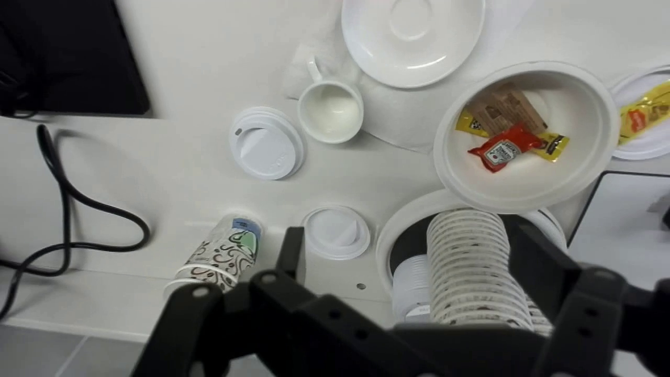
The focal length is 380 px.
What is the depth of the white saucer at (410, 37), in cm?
33.3
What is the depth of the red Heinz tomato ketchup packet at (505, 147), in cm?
37.3
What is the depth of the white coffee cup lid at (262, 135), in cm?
45.0
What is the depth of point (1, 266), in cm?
69.4
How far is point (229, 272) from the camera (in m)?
0.440
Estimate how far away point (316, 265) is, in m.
0.559
